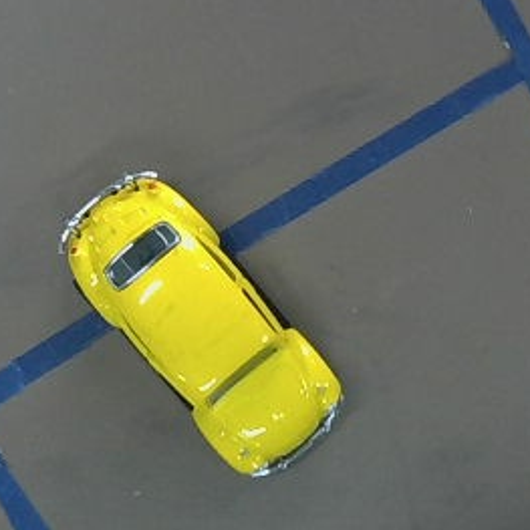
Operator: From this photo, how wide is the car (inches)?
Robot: ~1.7 inches
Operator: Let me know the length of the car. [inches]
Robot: ~4.5 inches
